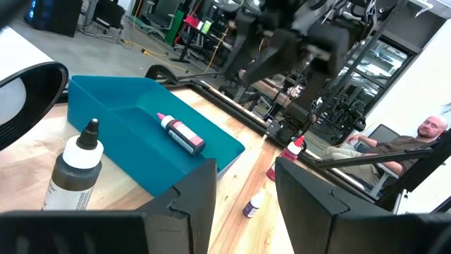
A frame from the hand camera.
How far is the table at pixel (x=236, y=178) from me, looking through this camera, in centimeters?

It's 45.9 centimeters away.

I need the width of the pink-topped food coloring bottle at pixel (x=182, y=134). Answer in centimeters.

I'd say 3.5 centimeters.

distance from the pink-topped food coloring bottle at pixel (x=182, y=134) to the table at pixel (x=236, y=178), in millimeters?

Estimated: 138 millimeters.

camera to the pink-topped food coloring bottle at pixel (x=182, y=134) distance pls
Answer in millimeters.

Around 433 millimeters.

